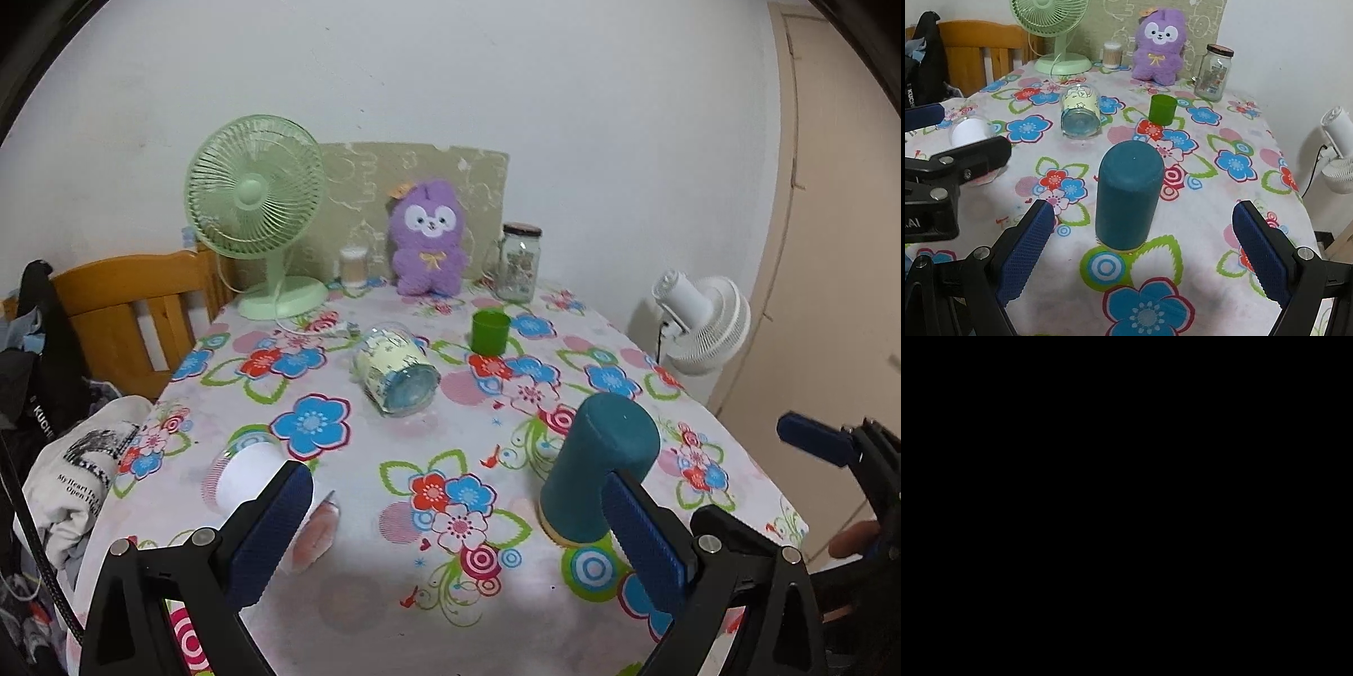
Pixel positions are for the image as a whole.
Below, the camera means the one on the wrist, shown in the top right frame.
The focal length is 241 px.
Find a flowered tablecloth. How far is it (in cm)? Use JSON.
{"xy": [1144, 308], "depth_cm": 18.4}
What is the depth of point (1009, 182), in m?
0.285
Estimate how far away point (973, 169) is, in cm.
9.5
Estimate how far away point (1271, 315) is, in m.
0.176
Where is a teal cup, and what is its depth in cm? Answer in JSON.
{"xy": [1128, 194], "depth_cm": 17.9}
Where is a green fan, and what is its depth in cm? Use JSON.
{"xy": [1051, 8], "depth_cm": 48.8}
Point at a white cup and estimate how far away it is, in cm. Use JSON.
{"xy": [967, 133], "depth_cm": 25.4}
